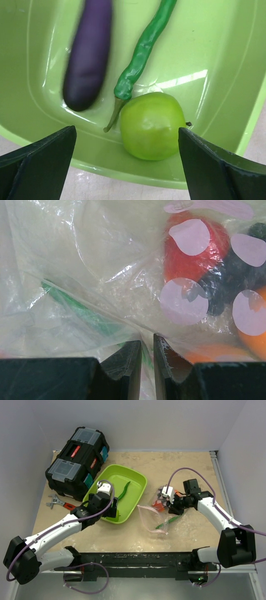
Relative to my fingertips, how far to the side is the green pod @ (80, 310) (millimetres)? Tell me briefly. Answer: Looks like 65 mm left.
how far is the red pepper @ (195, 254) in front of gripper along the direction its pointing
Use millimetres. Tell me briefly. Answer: About 25 mm.
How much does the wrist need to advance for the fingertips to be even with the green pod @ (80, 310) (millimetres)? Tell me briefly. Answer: About 53 mm.
